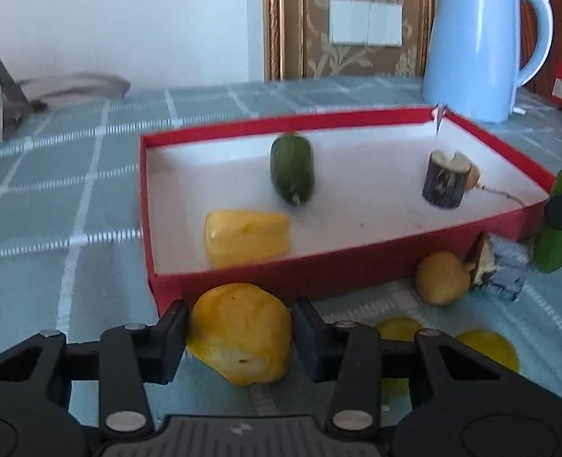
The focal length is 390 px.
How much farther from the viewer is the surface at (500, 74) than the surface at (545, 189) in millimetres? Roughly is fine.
Approximately 199 millimeters.
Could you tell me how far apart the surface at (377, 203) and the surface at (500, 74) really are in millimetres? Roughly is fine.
Approximately 382 millimeters.
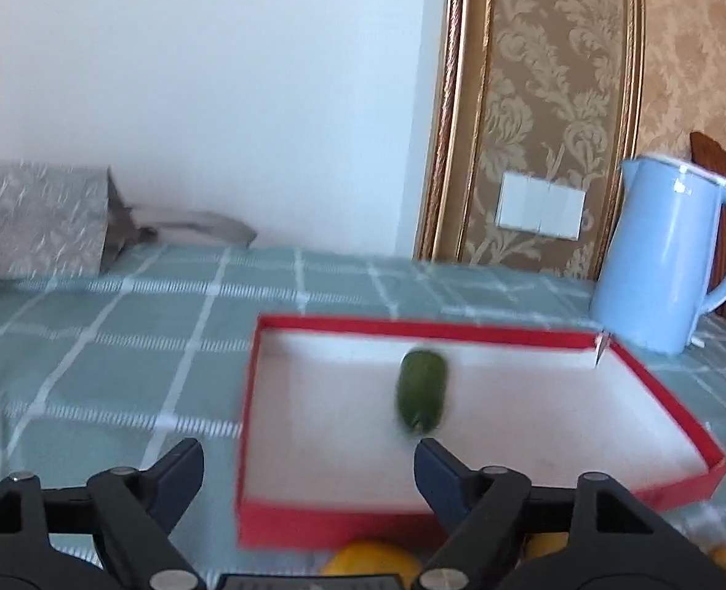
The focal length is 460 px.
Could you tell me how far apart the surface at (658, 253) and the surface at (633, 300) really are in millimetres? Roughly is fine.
Approximately 67 millimeters.
